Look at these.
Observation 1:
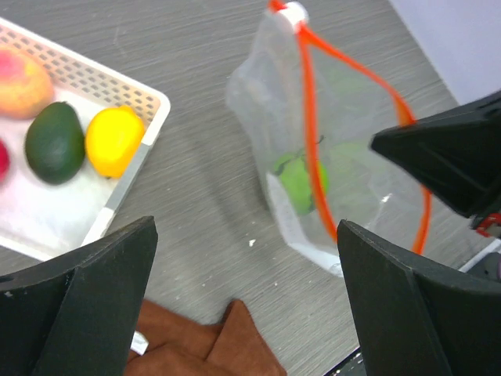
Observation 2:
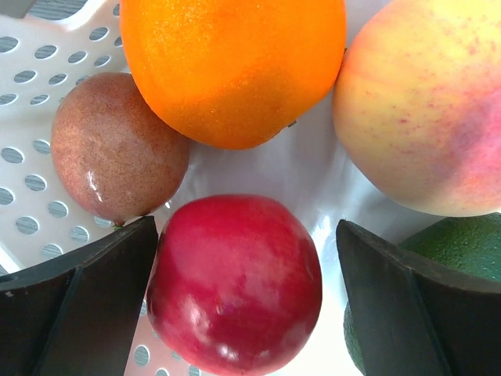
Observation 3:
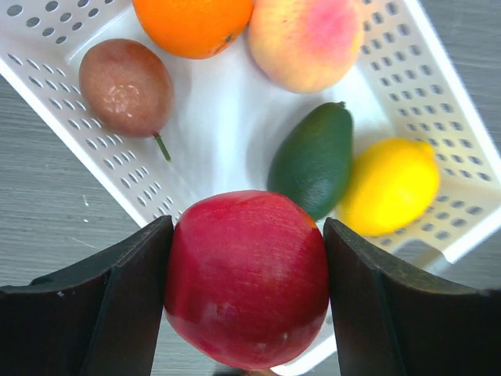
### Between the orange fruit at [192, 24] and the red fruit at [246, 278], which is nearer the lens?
The red fruit

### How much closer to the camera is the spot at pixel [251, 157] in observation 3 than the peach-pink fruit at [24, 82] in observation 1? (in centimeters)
7.7 centimeters

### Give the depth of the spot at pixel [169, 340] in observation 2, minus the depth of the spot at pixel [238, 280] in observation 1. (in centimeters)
-28.5 centimeters

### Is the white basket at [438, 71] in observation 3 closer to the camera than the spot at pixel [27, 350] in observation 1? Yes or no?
No

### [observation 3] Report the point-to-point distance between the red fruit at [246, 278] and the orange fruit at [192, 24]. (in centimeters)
15.4 centimeters

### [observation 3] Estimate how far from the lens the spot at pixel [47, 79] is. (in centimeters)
18.0 centimeters

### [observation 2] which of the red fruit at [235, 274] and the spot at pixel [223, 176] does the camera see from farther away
The spot at pixel [223, 176]

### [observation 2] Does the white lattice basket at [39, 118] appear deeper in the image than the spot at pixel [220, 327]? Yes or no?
Yes

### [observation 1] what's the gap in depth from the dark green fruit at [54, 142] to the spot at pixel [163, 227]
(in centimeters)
5.9 centimeters

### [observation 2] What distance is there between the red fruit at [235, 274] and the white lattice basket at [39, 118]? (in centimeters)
11.8 centimeters

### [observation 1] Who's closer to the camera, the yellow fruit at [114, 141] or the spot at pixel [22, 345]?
The spot at pixel [22, 345]

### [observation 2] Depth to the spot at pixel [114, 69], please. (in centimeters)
15.4 centimeters

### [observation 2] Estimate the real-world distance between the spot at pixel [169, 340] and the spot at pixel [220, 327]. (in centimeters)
2.3 centimeters

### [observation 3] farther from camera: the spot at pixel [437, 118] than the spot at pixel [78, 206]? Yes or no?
No

